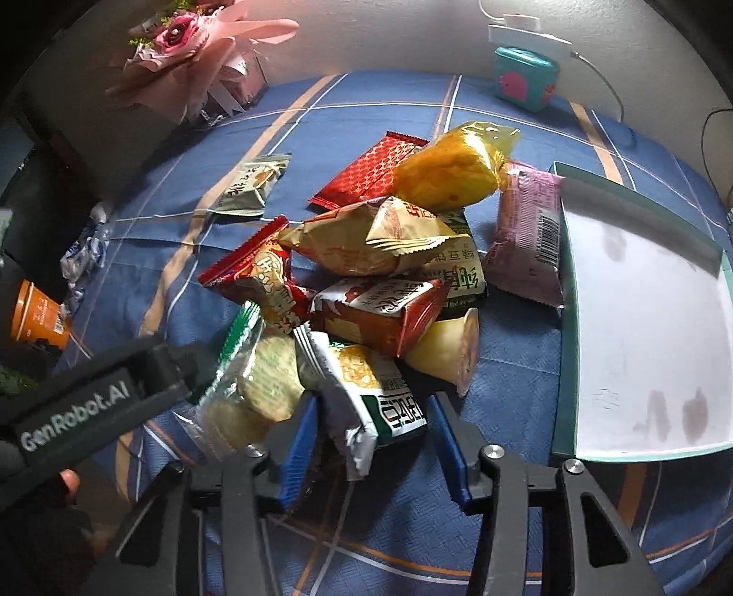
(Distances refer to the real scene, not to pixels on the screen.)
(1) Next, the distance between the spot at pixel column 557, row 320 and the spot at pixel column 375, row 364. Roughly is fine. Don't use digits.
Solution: five inches
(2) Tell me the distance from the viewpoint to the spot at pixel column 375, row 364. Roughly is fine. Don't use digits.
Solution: five inches
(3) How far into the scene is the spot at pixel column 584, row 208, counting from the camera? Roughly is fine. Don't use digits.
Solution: seven inches
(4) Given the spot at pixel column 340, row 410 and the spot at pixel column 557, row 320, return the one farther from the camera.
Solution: the spot at pixel column 557, row 320
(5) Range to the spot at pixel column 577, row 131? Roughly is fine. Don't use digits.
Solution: nine inches
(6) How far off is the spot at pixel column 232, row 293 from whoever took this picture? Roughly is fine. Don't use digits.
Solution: seven inches
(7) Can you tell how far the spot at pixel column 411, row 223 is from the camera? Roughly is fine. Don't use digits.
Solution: five inches
